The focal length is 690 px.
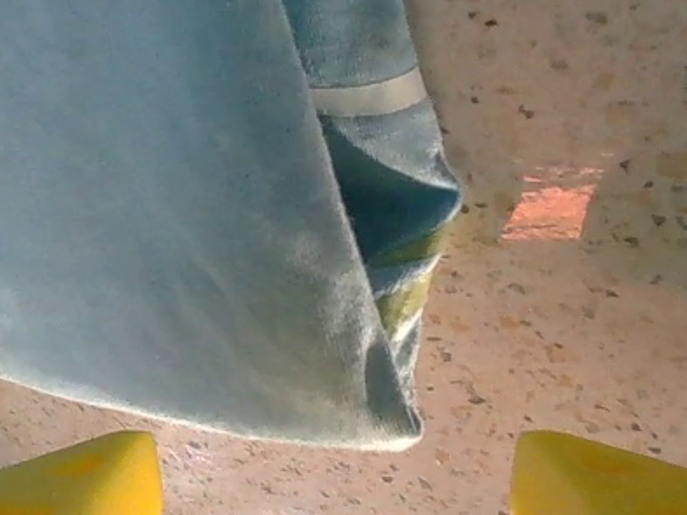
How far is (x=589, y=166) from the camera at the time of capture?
3.64 inches

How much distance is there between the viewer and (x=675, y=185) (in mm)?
89

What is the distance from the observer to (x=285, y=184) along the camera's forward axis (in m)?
0.09

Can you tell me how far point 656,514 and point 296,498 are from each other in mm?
133

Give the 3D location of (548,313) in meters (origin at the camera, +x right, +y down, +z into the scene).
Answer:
(0.033, 0.009, 0.112)

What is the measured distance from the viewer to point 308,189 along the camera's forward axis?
0.09 meters

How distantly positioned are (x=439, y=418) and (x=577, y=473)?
0.211 ft

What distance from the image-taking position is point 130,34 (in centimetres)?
8.4

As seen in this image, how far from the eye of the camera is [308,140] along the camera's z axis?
83mm

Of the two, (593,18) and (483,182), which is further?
(483,182)

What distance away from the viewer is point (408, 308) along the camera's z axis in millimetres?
106

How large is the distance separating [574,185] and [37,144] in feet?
0.27

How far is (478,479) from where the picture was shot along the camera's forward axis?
0.487ft

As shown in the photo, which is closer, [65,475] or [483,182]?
[65,475]

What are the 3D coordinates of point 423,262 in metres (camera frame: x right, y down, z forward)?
(0.012, 0.001, 0.102)

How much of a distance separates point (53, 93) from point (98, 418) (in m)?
0.14

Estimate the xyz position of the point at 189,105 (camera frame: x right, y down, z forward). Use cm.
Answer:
(-2.0, -2.0, 8.6)

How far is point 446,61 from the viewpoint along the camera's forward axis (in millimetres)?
91

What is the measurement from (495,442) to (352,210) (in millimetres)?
66

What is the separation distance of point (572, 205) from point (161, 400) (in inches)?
3.17

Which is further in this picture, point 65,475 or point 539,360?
point 539,360
